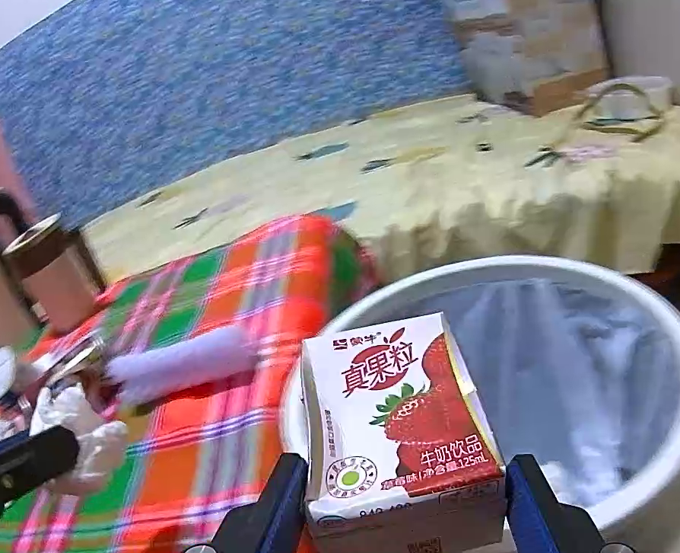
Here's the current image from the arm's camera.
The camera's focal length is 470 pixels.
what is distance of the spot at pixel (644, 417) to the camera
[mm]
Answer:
196 mm
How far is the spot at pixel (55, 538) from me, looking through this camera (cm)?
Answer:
17.8 cm
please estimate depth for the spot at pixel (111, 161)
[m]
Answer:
1.175 m
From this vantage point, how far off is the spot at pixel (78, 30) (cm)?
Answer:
102.5 cm
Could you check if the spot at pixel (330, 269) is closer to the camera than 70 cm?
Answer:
yes
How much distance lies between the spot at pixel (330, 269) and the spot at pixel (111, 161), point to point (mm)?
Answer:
1073 mm
